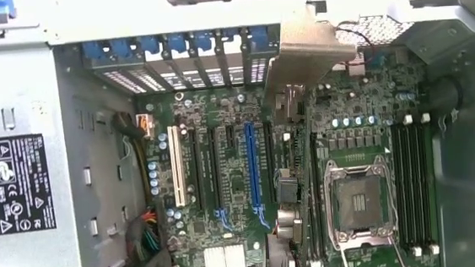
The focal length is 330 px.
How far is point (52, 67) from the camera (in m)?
0.22
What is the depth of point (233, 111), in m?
0.37
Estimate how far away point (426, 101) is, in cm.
37.6
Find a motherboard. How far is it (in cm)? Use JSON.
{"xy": [219, 151], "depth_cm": 36.8}
